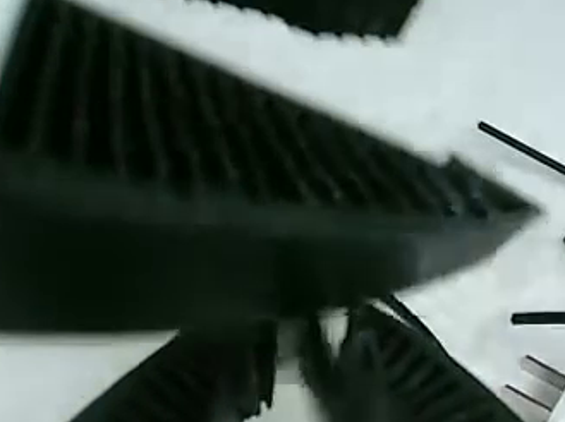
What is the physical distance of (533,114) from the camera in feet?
1.092

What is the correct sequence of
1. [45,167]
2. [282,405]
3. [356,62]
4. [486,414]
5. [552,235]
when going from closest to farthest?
1. [45,167]
2. [486,414]
3. [282,405]
4. [552,235]
5. [356,62]

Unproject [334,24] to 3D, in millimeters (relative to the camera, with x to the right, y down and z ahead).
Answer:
(7, -24, 100)

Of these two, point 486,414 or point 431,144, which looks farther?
point 431,144

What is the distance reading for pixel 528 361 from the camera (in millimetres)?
242

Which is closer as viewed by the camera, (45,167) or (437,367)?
(45,167)

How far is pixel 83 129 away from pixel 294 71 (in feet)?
0.922

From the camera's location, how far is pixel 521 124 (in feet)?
1.075

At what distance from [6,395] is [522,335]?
6.19 inches

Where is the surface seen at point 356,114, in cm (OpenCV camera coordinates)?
(3.1, -4.1, 32.8)

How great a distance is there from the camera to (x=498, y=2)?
397 mm

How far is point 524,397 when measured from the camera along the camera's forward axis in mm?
233

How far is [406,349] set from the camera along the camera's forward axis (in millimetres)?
115

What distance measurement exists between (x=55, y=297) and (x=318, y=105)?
0.868 ft

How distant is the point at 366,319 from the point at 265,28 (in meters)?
0.272

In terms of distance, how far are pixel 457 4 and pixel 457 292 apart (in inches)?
7.55

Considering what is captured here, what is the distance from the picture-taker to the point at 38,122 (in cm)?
7.0

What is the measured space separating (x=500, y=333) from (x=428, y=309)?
0.079ft

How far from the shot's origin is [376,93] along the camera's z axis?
338 millimetres

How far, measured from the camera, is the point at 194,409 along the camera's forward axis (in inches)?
4.07

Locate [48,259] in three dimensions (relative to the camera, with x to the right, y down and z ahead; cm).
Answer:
(-2.1, 0.4, 7.1)

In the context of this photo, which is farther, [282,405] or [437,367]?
[282,405]

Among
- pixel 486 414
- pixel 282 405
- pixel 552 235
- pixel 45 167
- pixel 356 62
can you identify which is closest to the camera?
pixel 45 167
